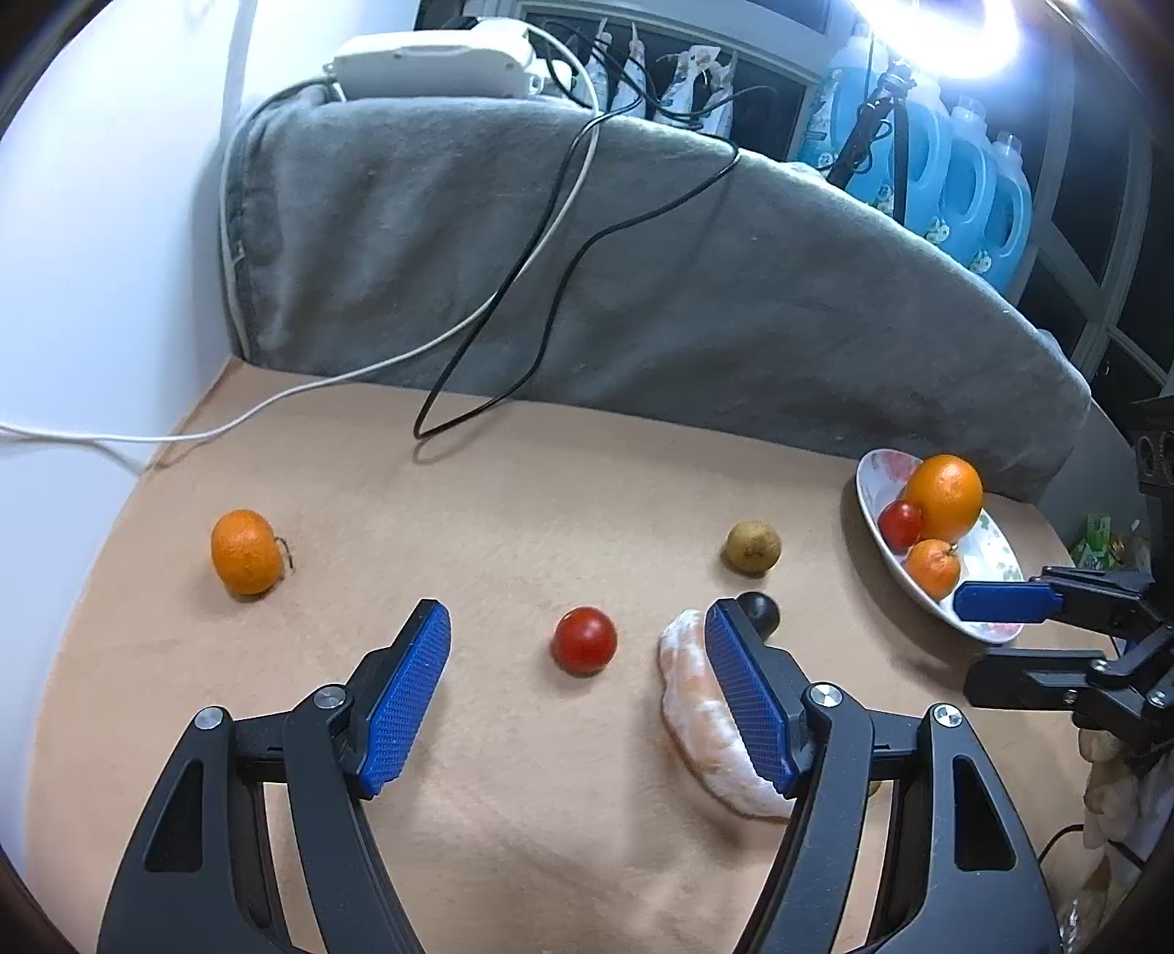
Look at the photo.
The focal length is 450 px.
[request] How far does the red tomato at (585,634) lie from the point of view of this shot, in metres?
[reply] 0.164m
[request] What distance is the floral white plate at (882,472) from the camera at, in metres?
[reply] 0.285m
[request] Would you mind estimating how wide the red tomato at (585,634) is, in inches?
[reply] 1.0in
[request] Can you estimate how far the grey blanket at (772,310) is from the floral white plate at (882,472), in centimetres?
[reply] 15.2cm
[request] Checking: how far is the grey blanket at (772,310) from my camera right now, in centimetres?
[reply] 24.7cm
